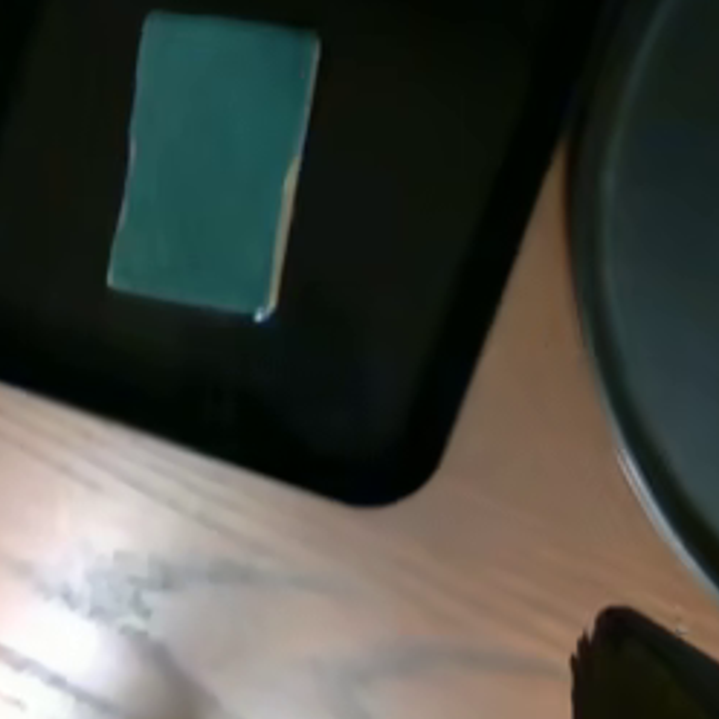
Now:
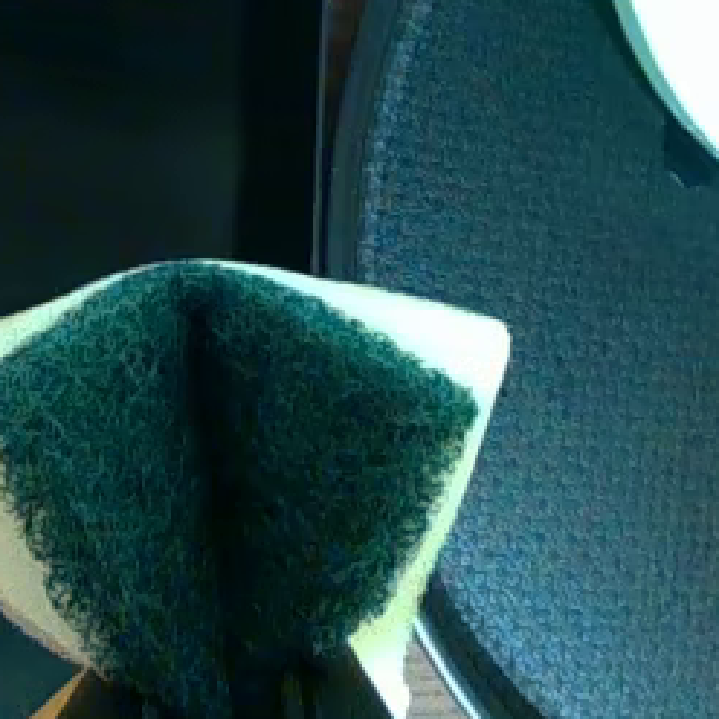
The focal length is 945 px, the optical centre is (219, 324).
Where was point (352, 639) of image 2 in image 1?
moved
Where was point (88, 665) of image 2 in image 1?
on the gripper
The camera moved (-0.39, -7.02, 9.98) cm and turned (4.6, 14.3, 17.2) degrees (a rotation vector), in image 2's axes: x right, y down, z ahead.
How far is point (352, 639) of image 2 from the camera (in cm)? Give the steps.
In image 1: it moved, so can't triangulate
Estimated depth ≈ 7.9 cm
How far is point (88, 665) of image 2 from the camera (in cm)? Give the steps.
In image 1: it moves with the camera, so can't triangulate
Estimated depth ≈ 7.7 cm
